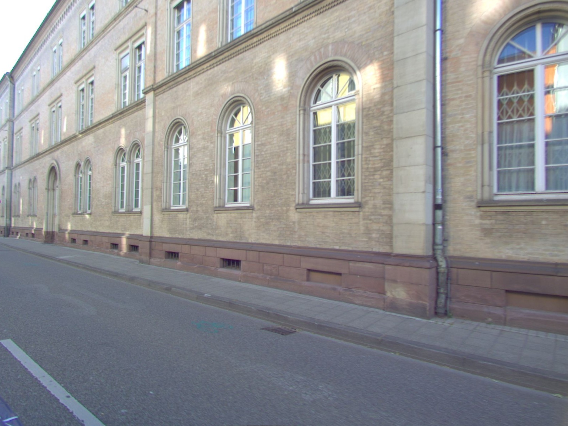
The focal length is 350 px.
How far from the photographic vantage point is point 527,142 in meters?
5.69

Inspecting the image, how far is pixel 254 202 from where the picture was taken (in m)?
8.45

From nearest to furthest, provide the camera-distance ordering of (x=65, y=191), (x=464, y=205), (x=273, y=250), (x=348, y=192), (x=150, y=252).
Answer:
(x=464, y=205) < (x=348, y=192) < (x=273, y=250) < (x=150, y=252) < (x=65, y=191)

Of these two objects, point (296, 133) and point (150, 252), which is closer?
point (296, 133)

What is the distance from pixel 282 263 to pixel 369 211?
225 centimetres

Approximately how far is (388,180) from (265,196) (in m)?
3.01

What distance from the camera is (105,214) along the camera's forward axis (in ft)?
50.3

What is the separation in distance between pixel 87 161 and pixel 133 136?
5.31 metres

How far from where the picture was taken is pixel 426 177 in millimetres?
5702

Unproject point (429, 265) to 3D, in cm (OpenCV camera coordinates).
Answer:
(220, 77, 552)

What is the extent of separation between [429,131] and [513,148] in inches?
53.7

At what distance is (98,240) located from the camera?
15594mm

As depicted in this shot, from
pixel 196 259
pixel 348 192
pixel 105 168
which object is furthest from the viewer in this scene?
pixel 105 168

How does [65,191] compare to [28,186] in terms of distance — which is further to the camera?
[28,186]

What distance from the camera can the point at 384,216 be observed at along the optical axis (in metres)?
6.26

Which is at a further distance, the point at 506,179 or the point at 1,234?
the point at 1,234

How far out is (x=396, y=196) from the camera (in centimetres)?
614

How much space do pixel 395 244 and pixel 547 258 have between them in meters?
2.01

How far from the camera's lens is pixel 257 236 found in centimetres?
832

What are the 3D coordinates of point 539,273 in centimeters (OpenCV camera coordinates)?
(355, 82, 517)

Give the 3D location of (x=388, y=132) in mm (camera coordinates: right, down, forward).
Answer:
(1798, -1342, 6231)

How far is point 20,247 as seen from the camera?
20.2 metres

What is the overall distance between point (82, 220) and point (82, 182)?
73.5 inches
